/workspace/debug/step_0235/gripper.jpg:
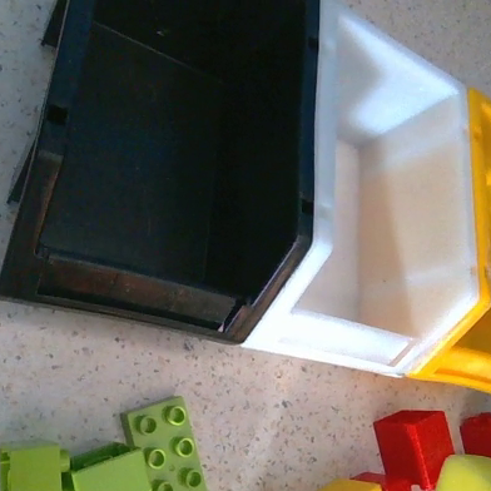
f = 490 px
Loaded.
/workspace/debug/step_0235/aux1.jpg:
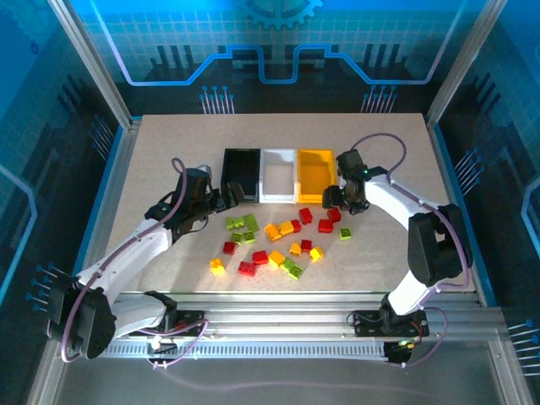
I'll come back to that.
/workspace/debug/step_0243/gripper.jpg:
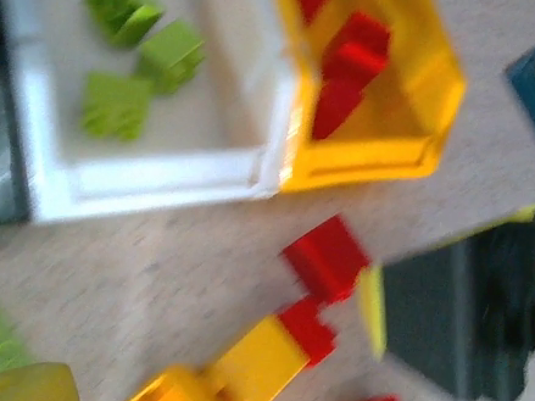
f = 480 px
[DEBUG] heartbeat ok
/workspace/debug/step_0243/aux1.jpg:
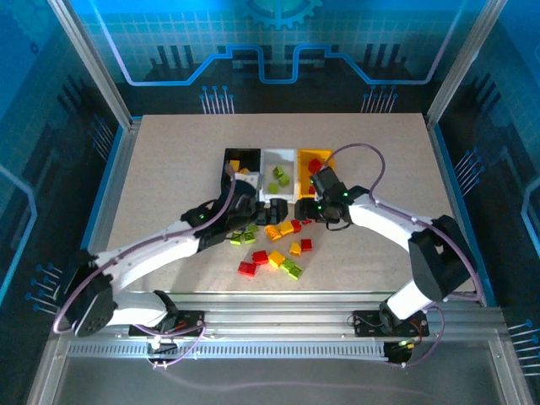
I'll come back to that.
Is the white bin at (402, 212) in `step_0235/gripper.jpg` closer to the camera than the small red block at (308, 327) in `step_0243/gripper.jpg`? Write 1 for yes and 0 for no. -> 0
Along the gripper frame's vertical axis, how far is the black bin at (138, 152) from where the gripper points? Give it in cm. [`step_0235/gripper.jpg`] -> 2.4 centimeters up.
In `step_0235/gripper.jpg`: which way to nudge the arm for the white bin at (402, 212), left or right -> Right.
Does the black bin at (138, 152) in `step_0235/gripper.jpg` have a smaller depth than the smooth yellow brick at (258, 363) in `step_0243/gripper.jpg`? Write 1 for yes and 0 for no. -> 0
